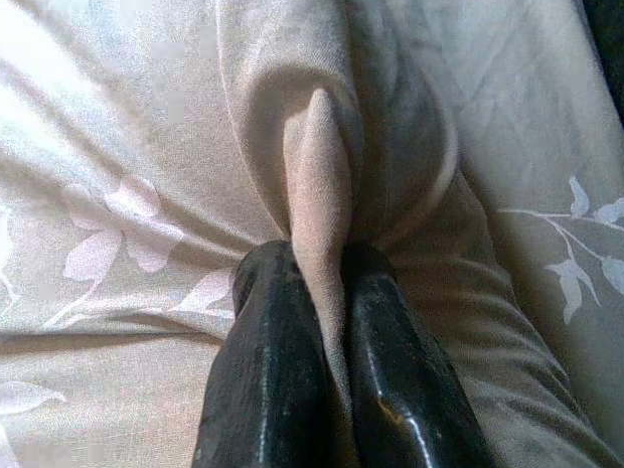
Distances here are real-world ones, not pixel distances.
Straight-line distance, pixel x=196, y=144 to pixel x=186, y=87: 15 mm.
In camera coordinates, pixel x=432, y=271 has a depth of 122 mm.
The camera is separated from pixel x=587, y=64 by 220 mm.
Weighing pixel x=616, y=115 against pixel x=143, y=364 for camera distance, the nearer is pixel x=143, y=364.
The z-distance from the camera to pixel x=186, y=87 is 101 mm.
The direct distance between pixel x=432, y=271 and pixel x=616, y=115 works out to 168 mm.
